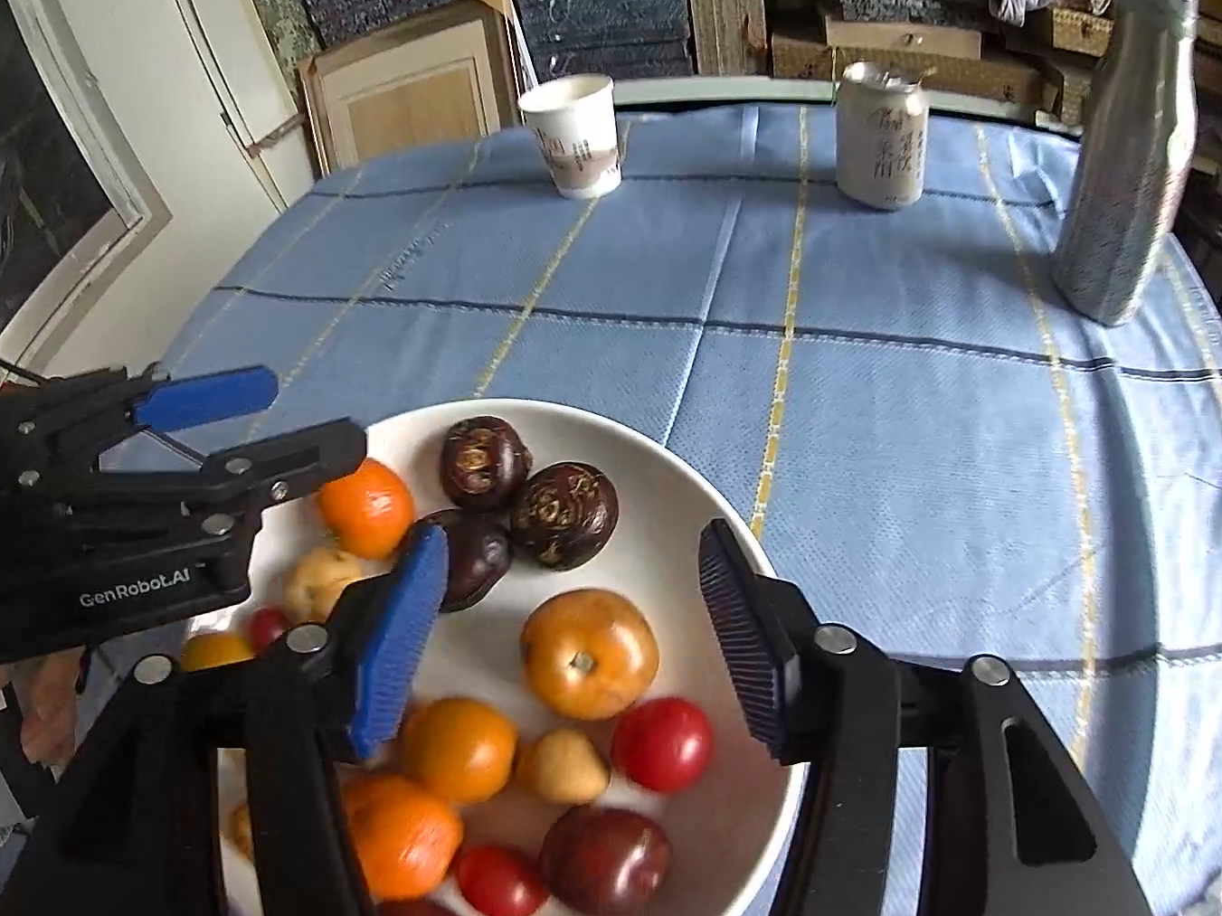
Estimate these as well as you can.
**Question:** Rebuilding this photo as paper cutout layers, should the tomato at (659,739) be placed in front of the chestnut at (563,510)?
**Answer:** Yes

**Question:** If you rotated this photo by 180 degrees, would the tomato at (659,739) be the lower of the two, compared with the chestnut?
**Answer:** No

